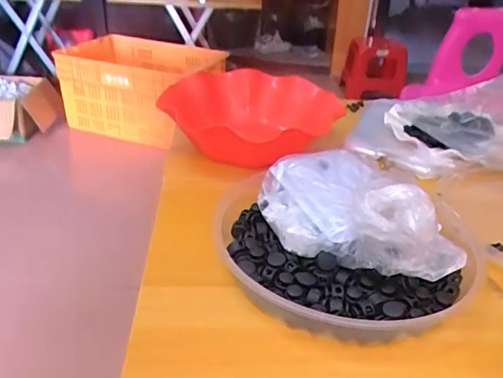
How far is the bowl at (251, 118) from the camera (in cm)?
66.5
